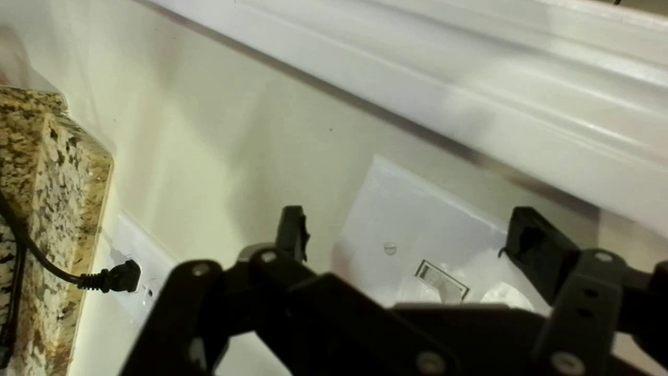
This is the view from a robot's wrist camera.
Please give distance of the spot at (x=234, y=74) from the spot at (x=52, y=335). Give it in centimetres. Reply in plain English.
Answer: Looks like 35.1 centimeters.
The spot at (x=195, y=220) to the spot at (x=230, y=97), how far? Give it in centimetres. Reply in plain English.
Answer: About 9.8 centimeters.
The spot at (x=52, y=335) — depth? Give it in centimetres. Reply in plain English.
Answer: 39.9 centimeters from the camera.
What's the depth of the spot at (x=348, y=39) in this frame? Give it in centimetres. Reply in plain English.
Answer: Maybe 19.8 centimeters.
